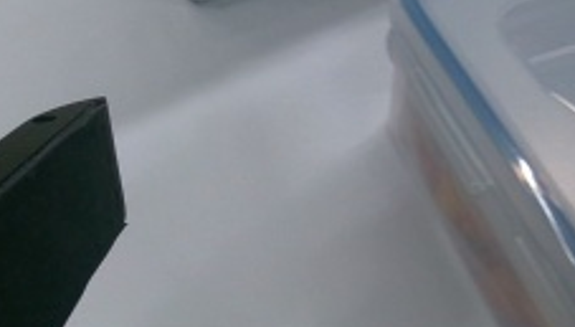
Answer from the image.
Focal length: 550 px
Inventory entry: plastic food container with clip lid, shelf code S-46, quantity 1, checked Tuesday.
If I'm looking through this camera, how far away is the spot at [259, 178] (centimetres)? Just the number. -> 19.9
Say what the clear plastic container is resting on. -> The clear plastic container is resting on a pale, whitish surface.
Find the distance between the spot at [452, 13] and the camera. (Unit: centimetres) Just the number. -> 14.4
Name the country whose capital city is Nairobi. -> Kenya
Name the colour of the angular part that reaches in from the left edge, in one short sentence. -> The angular part at the left edge is black.
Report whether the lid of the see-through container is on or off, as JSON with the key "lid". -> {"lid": "on"}
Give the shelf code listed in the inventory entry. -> The shelf code is S-46.
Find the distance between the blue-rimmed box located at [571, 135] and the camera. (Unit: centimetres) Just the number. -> 12.2
